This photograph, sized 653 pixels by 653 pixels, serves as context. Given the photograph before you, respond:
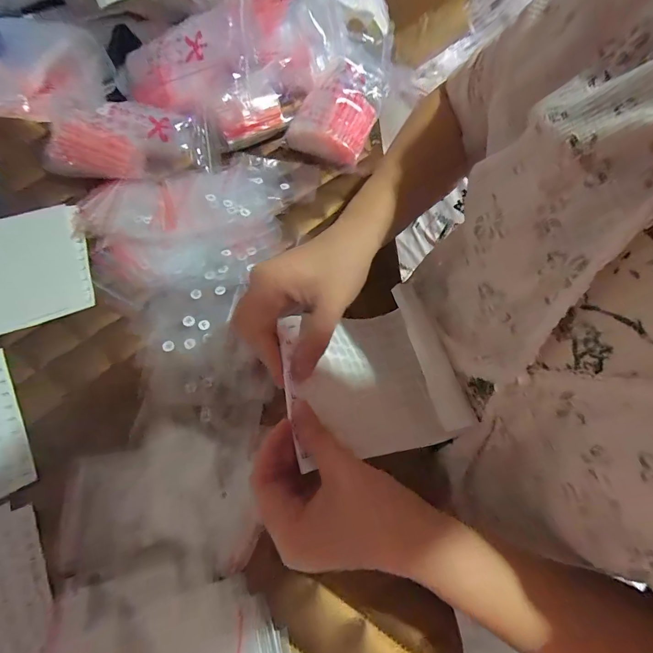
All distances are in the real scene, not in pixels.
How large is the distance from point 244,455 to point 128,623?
132 millimetres

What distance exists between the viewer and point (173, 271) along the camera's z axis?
1.160 feet

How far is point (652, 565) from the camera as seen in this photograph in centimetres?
16.1

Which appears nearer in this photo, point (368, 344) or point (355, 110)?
point (368, 344)

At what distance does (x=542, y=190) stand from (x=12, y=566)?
41.8 cm

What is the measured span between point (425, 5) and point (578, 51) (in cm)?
115.6

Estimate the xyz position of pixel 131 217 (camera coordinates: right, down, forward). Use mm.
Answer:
(-196, -109, 360)

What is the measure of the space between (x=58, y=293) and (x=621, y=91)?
1.683 feet

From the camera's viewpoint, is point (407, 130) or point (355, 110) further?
point (355, 110)

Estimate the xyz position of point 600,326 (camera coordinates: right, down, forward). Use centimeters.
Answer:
(13.7, 0.0, 17.9)

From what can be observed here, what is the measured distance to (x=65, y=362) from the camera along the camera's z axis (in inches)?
12.53

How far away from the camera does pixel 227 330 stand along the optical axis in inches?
13.05

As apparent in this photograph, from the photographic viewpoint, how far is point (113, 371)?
12.46 inches

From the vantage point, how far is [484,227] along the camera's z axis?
0.22 m

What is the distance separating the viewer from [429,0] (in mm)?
1021

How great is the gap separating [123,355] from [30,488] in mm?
118

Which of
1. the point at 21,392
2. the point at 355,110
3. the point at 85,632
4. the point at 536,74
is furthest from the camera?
the point at 355,110

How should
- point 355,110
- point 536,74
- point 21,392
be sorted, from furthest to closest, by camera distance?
point 355,110
point 21,392
point 536,74

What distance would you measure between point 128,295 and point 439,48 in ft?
3.94

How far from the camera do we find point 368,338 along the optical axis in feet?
1.07

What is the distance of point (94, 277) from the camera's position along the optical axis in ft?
1.15

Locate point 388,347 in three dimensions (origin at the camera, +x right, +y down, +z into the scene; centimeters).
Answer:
(5.6, 1.9, 32.8)

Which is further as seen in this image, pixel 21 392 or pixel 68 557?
pixel 21 392
